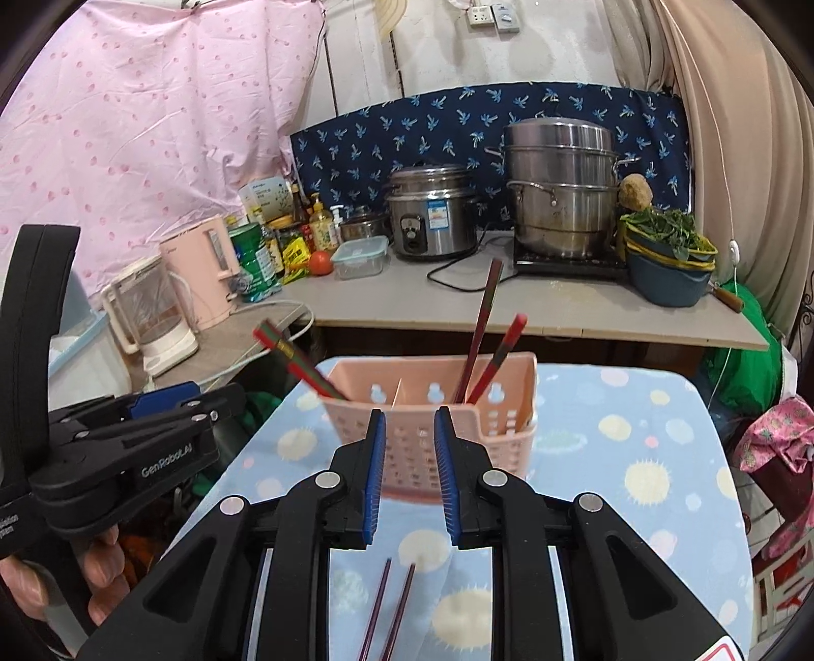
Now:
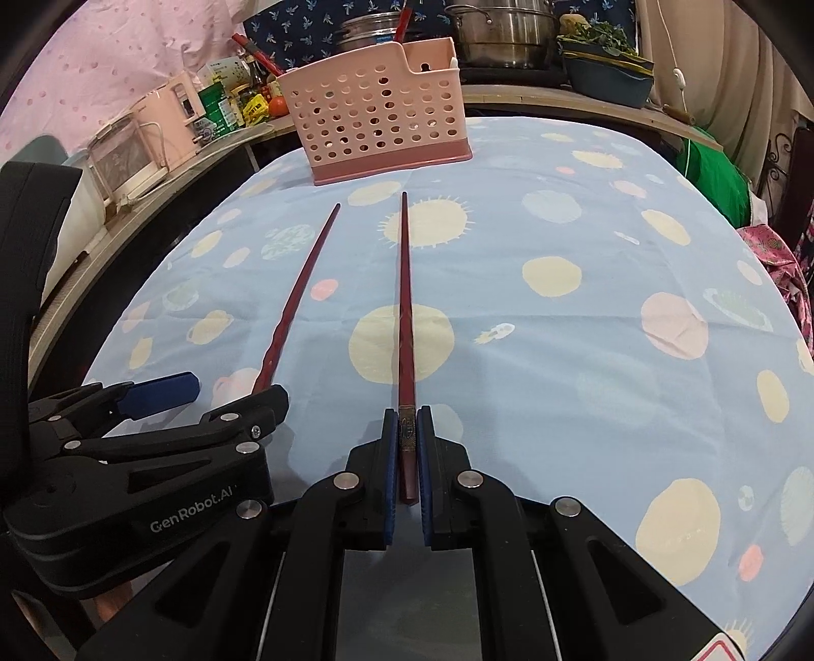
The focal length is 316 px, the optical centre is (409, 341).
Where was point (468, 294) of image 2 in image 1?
out of view
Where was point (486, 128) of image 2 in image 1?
[543, 408]
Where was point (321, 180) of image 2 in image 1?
hidden
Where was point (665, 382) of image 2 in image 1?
out of view
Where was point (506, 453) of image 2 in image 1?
out of view
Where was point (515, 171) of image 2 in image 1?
hidden
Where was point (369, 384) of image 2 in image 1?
out of view
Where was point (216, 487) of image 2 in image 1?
on the gripper
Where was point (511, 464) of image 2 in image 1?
out of view
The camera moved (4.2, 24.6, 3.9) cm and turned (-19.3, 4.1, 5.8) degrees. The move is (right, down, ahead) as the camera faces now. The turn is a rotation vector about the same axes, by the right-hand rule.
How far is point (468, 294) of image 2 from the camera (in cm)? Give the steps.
Same point in image 1: out of view, so can't triangulate
Depth by eye ≈ 16.8 cm
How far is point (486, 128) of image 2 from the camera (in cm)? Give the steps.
Same point in image 1: (543, 408)
Lens distortion: too large to triangulate
Depth by eye ≈ 37.3 cm
